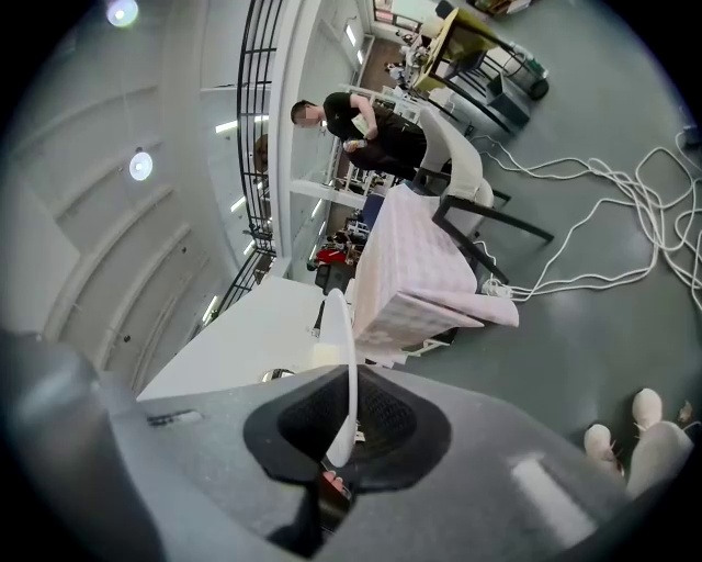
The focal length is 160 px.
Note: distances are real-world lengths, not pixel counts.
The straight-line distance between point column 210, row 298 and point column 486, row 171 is 682 cm.
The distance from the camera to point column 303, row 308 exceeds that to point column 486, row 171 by 138 cm.
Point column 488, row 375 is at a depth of 65 cm.
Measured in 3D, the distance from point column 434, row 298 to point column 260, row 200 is 458 cm.
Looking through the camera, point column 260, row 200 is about 361 cm away.
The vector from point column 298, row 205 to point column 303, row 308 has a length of 303 cm.
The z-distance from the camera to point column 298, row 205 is 409 cm.
